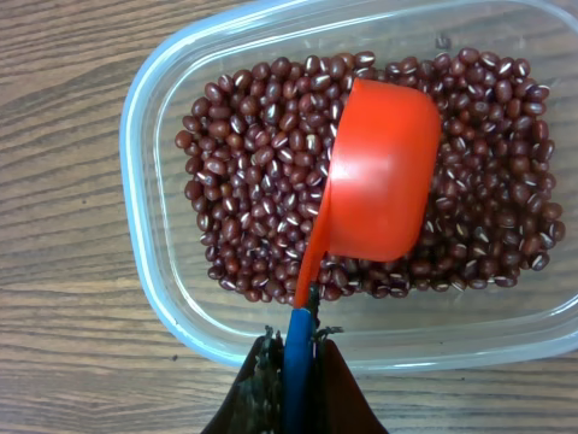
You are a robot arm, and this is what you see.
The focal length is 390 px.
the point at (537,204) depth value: 0.135 metres
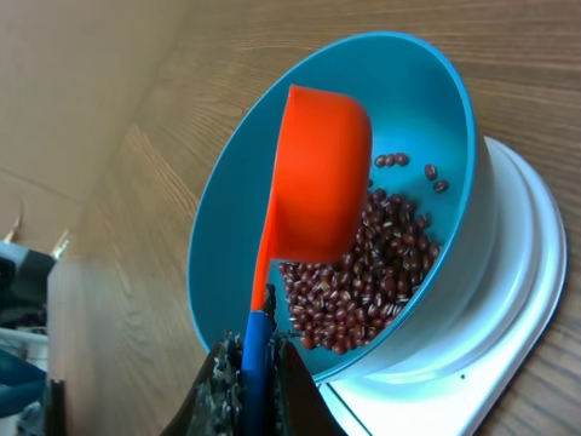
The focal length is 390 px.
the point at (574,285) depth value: 0.183 metres
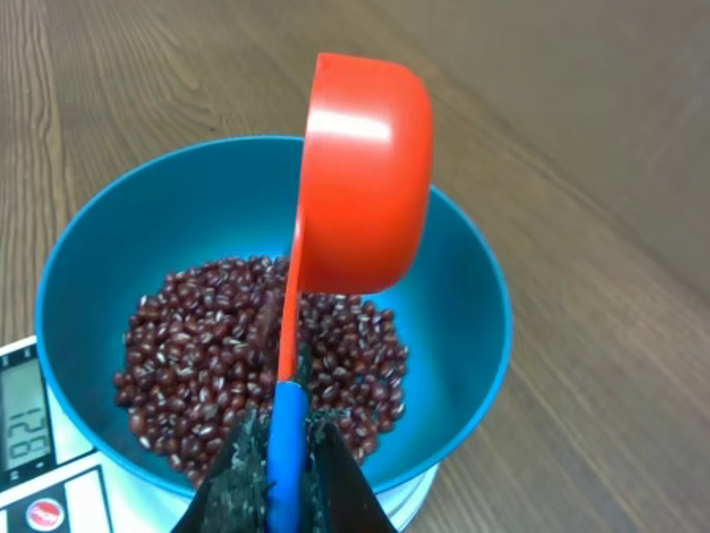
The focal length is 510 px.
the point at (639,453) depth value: 0.278 metres
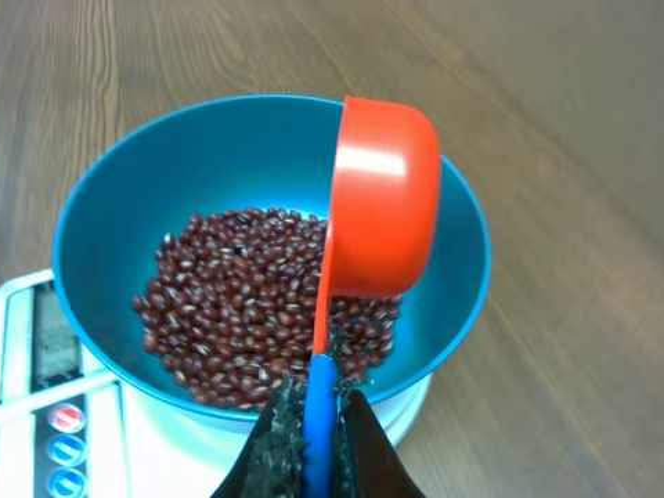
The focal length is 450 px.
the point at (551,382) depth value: 0.256 metres
